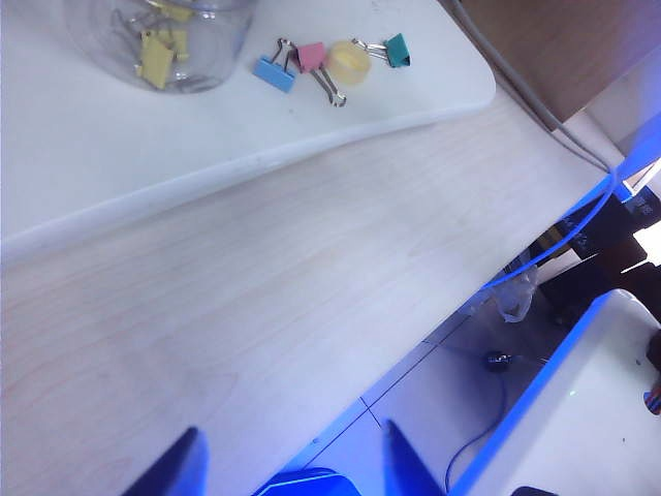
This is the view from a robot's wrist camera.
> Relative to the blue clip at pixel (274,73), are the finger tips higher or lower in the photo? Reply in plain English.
In the photo, the finger tips appear lower than the blue clip at pixel (274,73).
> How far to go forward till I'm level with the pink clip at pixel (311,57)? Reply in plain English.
Around 29.0 centimeters forward.
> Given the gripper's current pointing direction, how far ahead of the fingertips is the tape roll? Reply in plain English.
Around 31.2 centimeters forward.
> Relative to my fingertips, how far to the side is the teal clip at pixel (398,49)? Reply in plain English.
Approximately 5.4 centimeters to the right.
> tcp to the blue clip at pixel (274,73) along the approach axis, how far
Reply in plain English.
25.9 centimeters forward.
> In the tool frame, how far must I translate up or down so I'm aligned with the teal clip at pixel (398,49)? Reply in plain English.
Move 3.6 centimeters up.
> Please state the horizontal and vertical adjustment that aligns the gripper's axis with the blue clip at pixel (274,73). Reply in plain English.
It's 3.6 centimeters to the left and 3.1 centimeters up in the gripper's frame.
